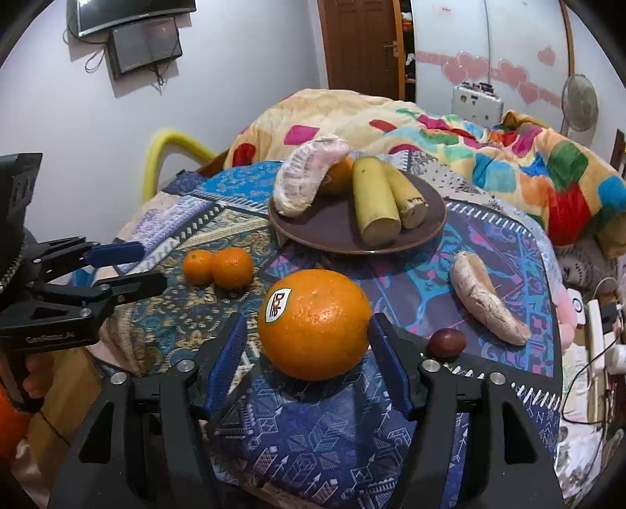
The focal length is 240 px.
At which pixel can you see a pomelo segment, and how far away, in cm? -> <305, 179>, 24.2 cm
Locate the large stickered orange and estimate the distance from the camera (cm). -> <314, 325>, 11.1 cm
Please give distance of pixel <239, 279> from pixel <167, 269>. Answer in cm. -> 10.9 cm.
Guess how far pixel <471, 107> is from the lens. Answer in cm. -> 107.4 cm.
Locate a small dark fruit and estimate the distance from the camera (cm). -> <446, 343>, 13.1 cm
